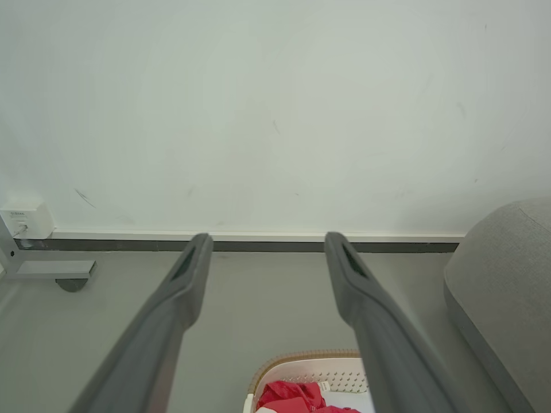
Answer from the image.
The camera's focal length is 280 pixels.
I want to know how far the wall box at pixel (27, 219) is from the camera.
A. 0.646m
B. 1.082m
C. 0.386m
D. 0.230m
A
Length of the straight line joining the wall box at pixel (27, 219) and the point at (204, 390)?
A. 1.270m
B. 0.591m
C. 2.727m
B
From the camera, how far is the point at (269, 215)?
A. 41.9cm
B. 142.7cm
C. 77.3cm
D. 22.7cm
C
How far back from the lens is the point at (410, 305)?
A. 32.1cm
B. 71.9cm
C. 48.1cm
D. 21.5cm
B
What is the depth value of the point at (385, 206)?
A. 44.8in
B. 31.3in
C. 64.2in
B
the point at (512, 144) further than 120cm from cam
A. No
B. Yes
A
